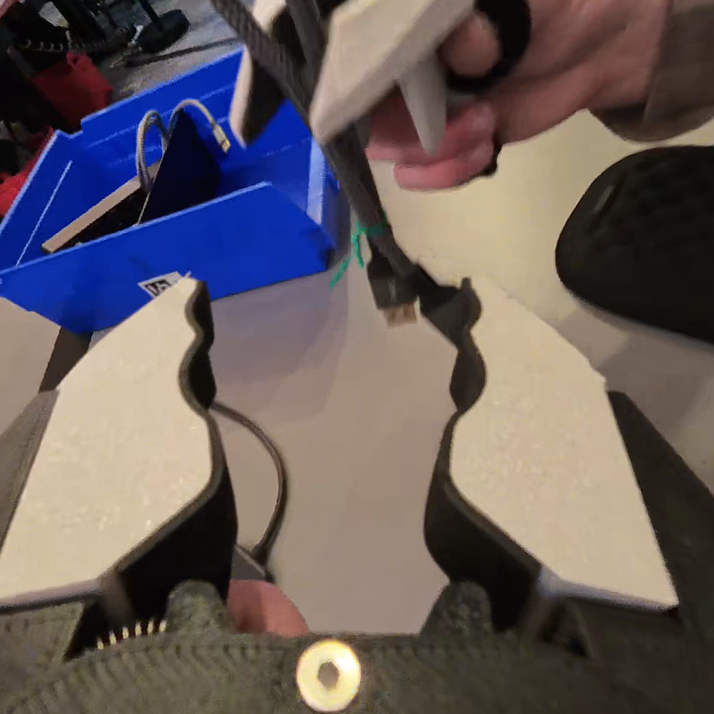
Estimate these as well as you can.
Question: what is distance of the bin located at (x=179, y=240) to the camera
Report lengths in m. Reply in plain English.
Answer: Roughly 0.358 metres.

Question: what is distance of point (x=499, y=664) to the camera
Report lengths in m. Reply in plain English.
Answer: Roughly 0.053 metres.

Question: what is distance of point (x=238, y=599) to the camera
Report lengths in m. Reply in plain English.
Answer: Roughly 0.211 metres.

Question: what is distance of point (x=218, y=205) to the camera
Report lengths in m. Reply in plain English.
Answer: Roughly 0.327 metres.

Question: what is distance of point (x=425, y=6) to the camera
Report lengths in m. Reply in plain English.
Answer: Roughly 0.118 metres.

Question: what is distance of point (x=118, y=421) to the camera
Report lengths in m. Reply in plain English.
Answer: Roughly 0.082 metres.

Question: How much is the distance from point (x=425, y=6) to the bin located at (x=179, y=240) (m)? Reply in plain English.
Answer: Roughly 0.281 metres in a straight line.

